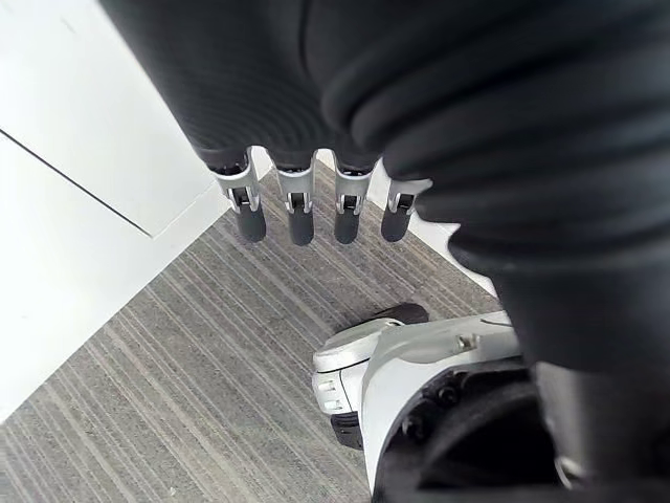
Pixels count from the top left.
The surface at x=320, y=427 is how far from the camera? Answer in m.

Around 0.529 metres.

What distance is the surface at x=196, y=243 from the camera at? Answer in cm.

That's 60.2 centimetres.

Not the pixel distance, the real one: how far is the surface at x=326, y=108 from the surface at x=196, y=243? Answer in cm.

Looks like 60.5 centimetres.

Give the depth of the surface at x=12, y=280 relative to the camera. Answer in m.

Looks like 0.425 metres.

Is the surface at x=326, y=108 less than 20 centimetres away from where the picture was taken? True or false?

True

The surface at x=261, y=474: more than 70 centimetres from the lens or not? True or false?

False

